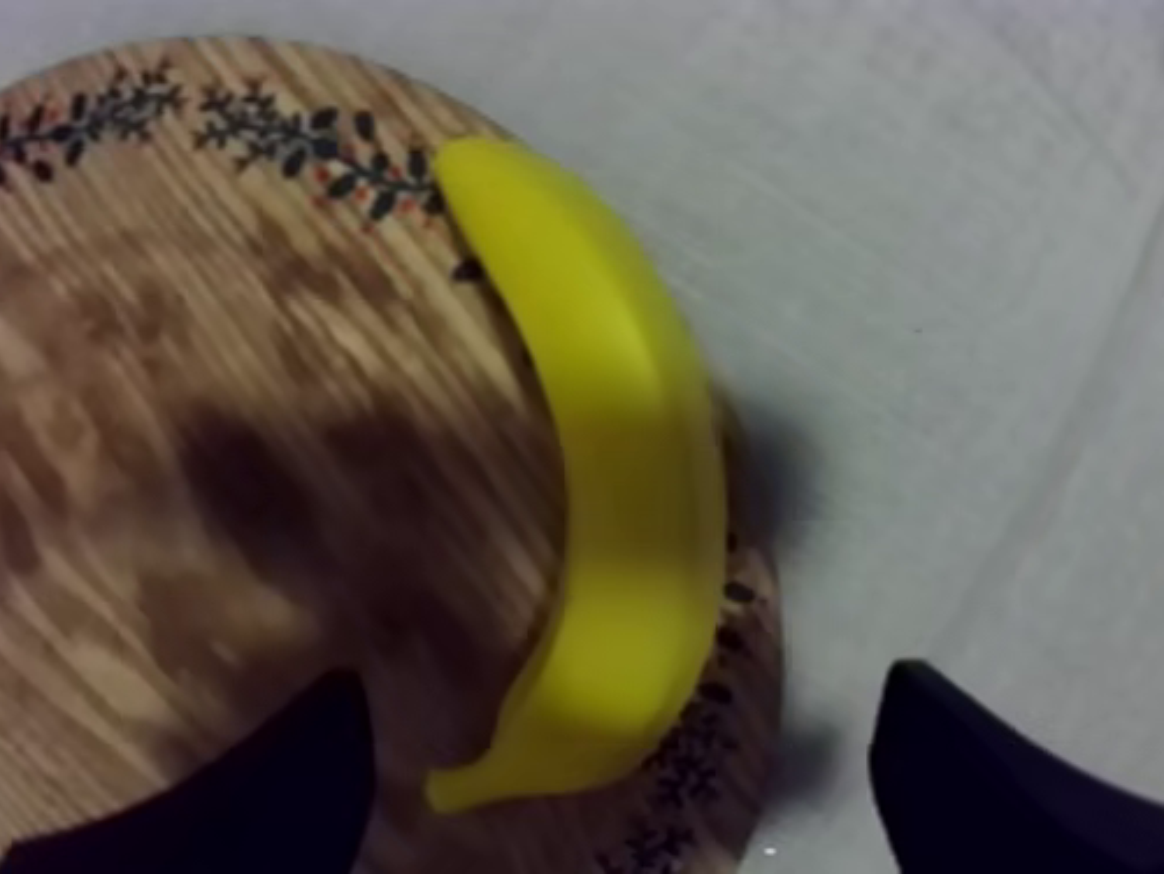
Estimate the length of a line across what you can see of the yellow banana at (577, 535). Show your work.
Real span ≈ 14.2 cm
Endpoints: (574, 791), (583, 184)
Span in pixels = √((583 - 574)² + (791 - 184)²) = 607 px
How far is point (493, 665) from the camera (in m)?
0.223
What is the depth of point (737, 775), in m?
0.219
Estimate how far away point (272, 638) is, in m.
0.223
